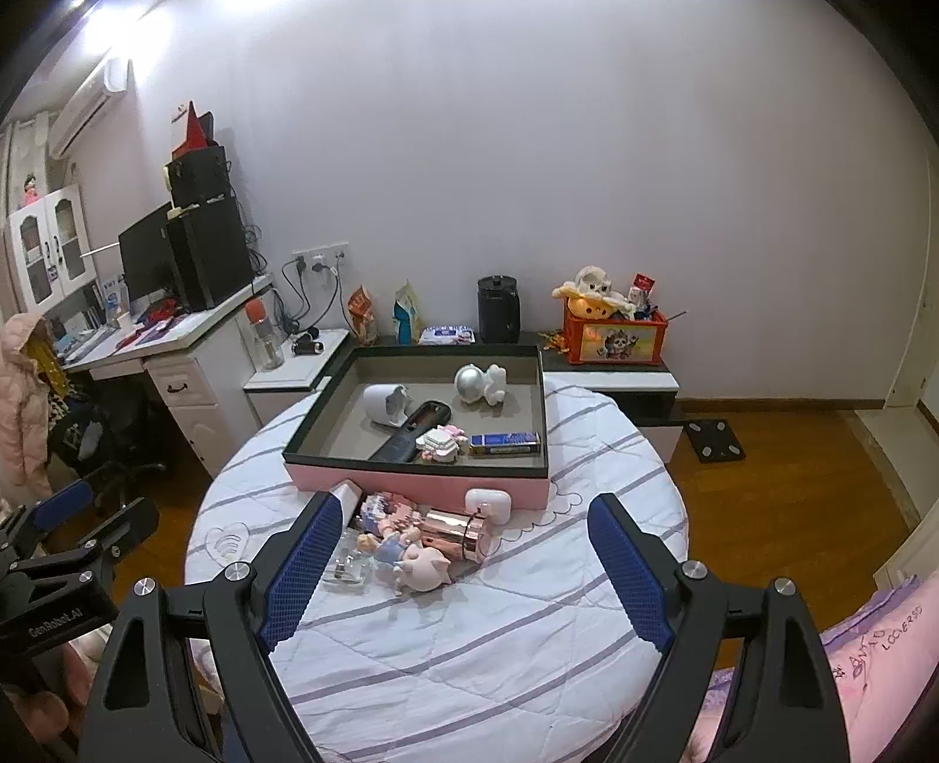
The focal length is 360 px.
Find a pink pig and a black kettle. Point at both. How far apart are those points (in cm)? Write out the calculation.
Pink pig: pixel (426, 568), depth ≈ 26.7 cm
Black kettle: pixel (498, 309), depth ≈ 113.5 cm
Difference across the image ≈ 45.6 cm
Depth difference = 113.5 - 26.7 = 86.8 cm
Total distance = sqrt(difference across the image^2 + depth difference^2) = sqrt(45.6^2 + 86.8^2) = 98.0 cm
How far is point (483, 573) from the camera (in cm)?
29.5
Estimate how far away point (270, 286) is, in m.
1.267
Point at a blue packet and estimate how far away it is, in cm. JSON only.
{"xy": [504, 444], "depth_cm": 40.0}
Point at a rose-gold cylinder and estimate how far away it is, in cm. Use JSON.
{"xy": [452, 532], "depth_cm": 29.4}
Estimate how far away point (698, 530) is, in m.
0.986
